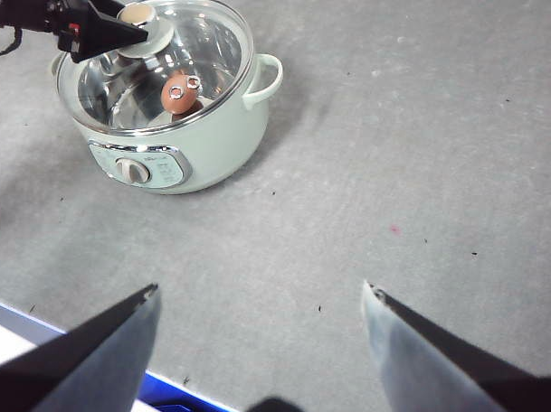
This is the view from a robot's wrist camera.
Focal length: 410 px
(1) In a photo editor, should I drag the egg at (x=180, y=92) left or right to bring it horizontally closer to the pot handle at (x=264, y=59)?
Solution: right
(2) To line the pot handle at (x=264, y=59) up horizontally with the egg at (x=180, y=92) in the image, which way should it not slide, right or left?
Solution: right
